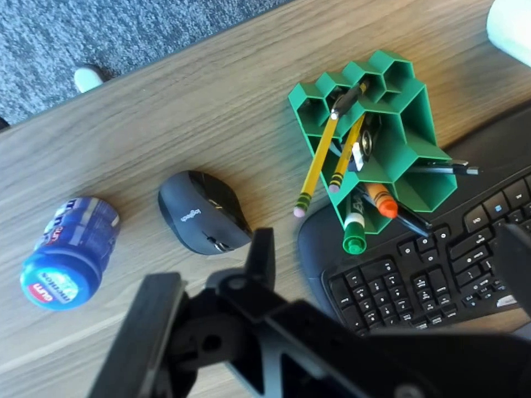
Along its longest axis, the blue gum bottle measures 105 millimeters.
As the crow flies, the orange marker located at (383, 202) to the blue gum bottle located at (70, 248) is 245 millimeters.
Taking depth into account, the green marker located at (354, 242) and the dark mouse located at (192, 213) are 156 millimeters apart.
